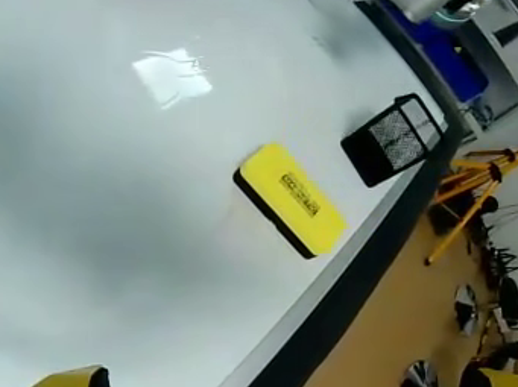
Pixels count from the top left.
**How far from the camera would you say the eraser at pixel (290, 199) is in cm? Return JSON.**
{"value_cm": 28.1}

**So how long's the eraser at pixel (290, 199) in cm? Return JSON.**
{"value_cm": 11.3}

